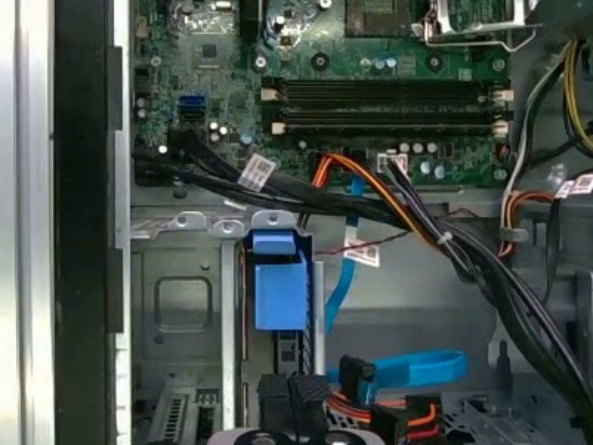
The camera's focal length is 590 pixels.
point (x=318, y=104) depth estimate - 367 mm.
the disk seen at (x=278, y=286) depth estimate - 237 mm.
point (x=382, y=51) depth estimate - 379 mm.
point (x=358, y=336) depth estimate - 406 mm.
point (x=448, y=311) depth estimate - 413 mm.
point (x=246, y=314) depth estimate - 241 mm.
